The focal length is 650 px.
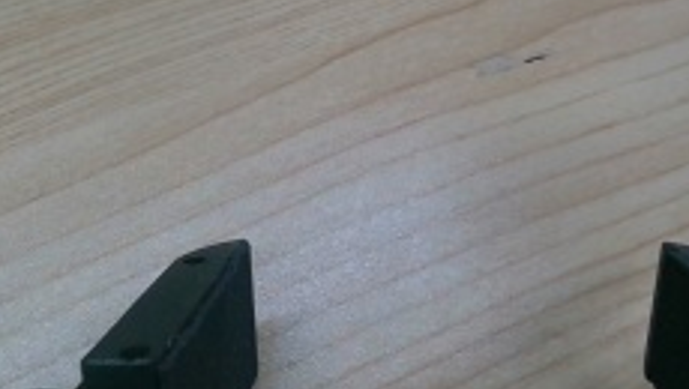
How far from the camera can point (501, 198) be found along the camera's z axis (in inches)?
4.93

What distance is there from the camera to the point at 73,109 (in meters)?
0.132

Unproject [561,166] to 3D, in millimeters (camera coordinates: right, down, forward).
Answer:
(44, -6, 130)

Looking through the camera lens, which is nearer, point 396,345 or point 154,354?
point 154,354

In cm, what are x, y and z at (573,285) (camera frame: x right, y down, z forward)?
(4.2, 1.7, 11.6)

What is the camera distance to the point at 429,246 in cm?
11.9

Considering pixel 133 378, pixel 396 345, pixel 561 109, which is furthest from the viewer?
pixel 561 109

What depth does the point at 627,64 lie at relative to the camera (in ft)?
0.473

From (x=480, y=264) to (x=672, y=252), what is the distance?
1.58 inches

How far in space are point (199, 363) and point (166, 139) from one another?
0.065 metres

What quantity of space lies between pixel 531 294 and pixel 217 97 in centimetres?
7.3

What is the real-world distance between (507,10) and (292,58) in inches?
2.02

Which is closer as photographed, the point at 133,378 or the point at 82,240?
the point at 133,378

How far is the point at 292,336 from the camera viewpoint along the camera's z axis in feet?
0.360

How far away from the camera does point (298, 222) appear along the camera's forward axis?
0.397 ft

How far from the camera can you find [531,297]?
11.5 cm

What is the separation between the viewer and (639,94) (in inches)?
5.51

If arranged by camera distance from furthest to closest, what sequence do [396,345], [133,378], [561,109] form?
[561,109]
[396,345]
[133,378]

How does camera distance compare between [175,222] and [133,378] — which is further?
[175,222]

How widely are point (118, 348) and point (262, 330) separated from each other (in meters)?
0.044

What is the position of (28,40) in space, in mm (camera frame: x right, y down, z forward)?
(-64, -31, 141)

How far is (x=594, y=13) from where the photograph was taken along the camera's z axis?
0.499 ft

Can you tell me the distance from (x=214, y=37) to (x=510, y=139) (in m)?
0.066
